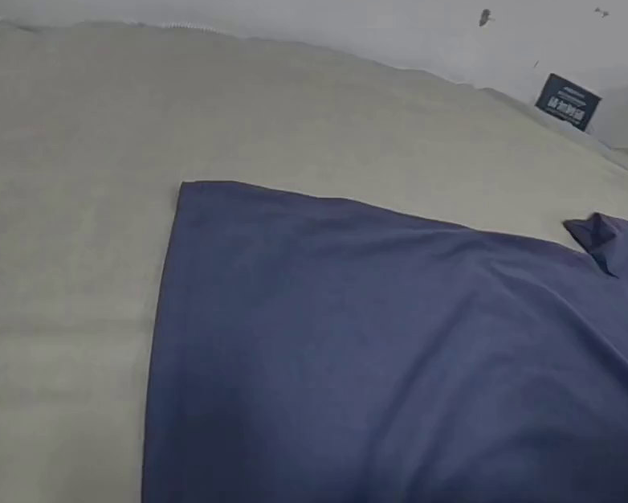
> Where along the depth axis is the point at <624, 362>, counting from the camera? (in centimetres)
Approximately 32.7 cm
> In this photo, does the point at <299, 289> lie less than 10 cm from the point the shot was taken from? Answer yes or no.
No
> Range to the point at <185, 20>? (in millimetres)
Approximately 942 mm
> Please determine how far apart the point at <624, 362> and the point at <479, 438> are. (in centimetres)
Approximately 18.3 cm
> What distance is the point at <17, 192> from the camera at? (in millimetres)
Approximately 349 mm
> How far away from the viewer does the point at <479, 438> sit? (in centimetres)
Approximately 25.5 cm
